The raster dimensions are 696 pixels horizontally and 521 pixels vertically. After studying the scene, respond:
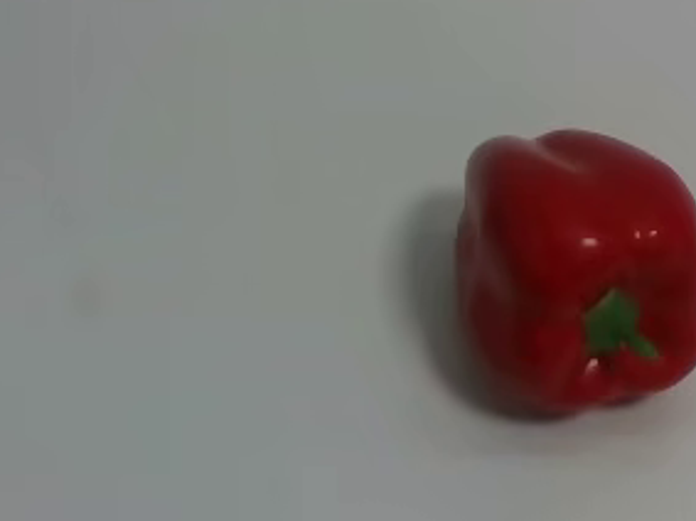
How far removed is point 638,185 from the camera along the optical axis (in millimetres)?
437

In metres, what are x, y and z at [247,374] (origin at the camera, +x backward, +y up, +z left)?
(-0.465, -0.036, 0.032)

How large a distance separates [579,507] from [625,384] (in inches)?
1.54

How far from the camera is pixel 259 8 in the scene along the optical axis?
577 millimetres

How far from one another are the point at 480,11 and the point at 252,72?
94mm

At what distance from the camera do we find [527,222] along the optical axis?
43.0 cm

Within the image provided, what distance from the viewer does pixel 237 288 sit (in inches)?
19.20

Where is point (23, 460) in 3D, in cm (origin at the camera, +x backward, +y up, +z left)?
(-44.4, -6.0, 9.7)

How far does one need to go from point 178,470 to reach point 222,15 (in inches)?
8.08

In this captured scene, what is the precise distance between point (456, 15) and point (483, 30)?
13 millimetres

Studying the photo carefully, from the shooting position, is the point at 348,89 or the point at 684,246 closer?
the point at 684,246

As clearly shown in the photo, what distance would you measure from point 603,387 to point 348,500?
83mm

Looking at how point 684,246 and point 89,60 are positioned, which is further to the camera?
point 89,60

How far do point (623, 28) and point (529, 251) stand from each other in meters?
0.179

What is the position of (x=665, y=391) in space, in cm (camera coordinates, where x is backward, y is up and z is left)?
(-46.3, -4.1, -9.9)

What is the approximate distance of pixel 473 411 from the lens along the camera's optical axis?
45.7 centimetres

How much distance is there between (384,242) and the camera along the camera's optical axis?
0.502 metres

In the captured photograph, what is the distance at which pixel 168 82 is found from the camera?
55.1 centimetres

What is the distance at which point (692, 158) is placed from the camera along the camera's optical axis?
52.7cm

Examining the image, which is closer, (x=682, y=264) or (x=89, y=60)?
(x=682, y=264)

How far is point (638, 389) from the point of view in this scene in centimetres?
44.5
